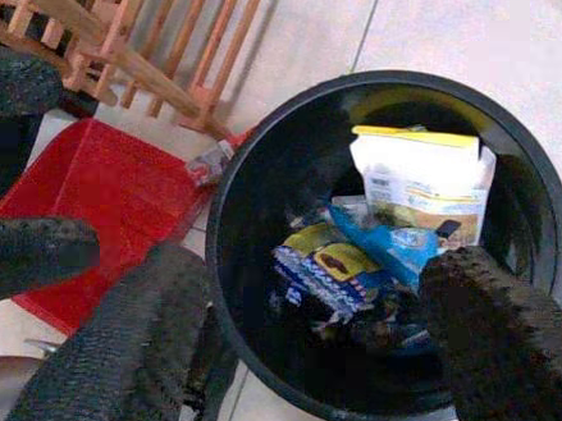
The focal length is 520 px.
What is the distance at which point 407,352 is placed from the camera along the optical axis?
1.631 ft

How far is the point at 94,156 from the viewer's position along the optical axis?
2.444 feet

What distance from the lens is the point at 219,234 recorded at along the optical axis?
408 millimetres

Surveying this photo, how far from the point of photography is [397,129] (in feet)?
1.404

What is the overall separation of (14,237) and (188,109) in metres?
0.485

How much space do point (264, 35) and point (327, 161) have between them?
1.017 ft

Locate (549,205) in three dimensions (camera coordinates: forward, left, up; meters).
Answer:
(0.339, -0.178, 0.003)

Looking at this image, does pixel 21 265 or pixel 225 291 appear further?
pixel 225 291

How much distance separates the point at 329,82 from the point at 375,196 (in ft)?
0.371

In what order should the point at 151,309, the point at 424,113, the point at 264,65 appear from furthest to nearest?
the point at 264,65
the point at 424,113
the point at 151,309

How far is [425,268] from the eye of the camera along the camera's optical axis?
0.352ft

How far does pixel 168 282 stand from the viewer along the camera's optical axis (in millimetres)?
82

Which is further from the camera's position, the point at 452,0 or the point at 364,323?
the point at 452,0

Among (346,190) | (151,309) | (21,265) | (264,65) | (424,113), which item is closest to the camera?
(151,309)

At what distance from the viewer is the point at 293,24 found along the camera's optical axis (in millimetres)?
713

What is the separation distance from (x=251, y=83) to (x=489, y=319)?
26.14 inches

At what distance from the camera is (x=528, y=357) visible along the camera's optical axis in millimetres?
68

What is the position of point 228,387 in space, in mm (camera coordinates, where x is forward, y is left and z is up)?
(632, 65, -219)

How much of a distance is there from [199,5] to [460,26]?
329mm

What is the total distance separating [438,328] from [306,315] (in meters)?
0.424

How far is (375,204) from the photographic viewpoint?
0.461 m

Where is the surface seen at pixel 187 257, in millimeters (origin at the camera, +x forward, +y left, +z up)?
(98, 18, -9)
